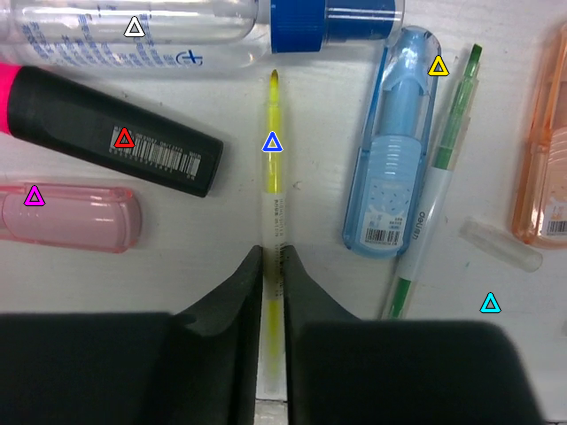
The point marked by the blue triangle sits 13.5 cm from the camera.
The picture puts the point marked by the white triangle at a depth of 10.2 cm.
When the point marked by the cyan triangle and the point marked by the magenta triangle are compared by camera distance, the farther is the point marked by the cyan triangle.
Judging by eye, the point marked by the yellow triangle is 12.4 cm from the camera.
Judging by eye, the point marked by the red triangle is 12.4 cm from the camera.
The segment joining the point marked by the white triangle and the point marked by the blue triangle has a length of 5.8 cm.
